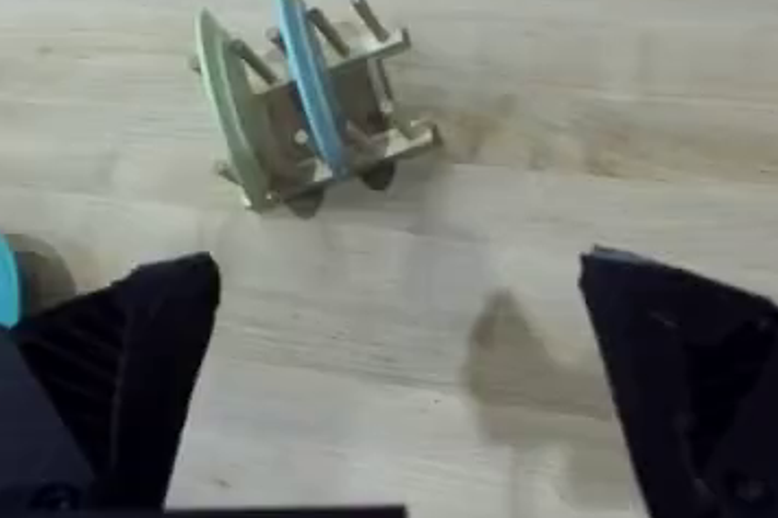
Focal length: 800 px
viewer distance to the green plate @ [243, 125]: 42 centimetres
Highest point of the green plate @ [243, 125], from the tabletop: 12 centimetres
